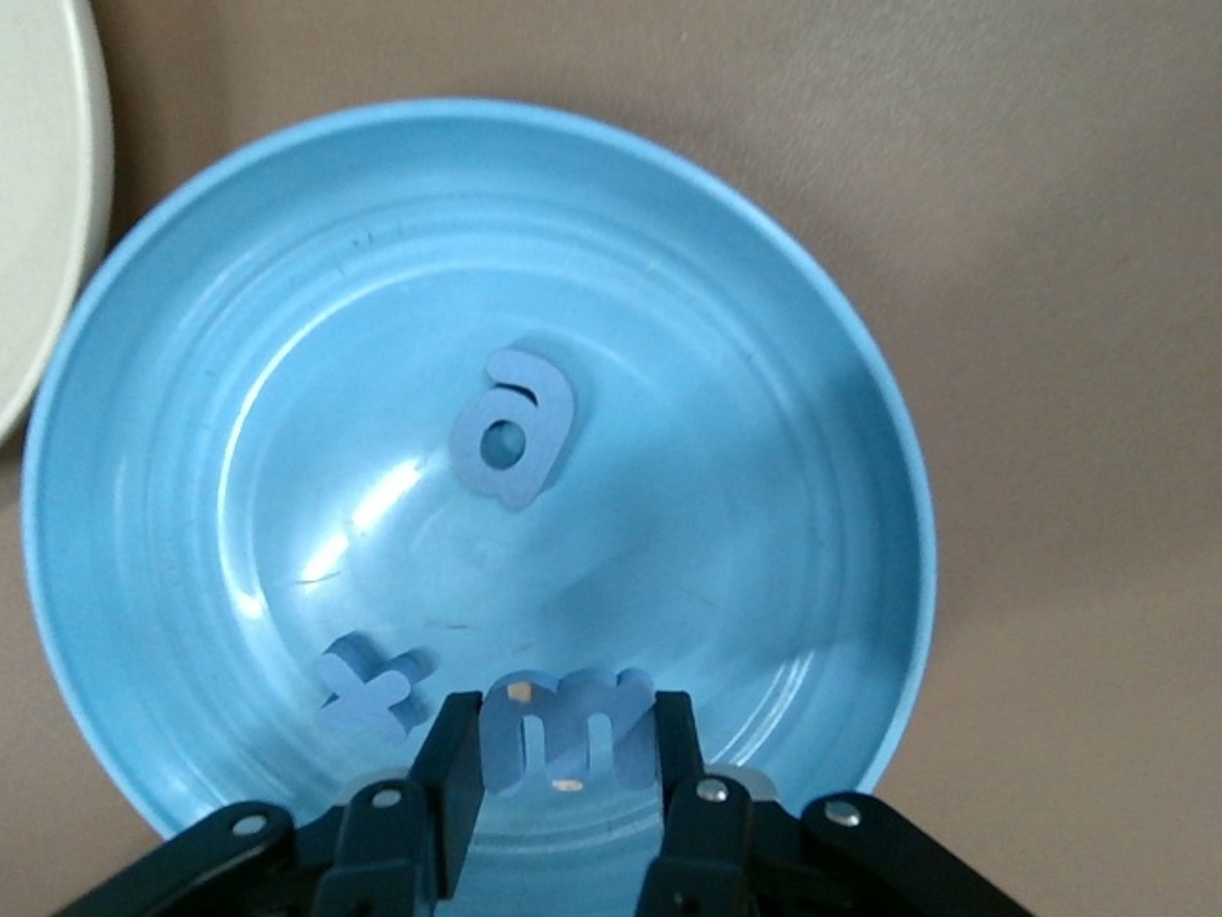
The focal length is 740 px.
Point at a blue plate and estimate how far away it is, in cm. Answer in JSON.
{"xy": [249, 495], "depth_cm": 18.4}
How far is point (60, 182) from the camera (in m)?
0.172
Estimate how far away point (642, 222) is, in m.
0.156
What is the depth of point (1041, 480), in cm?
17.3
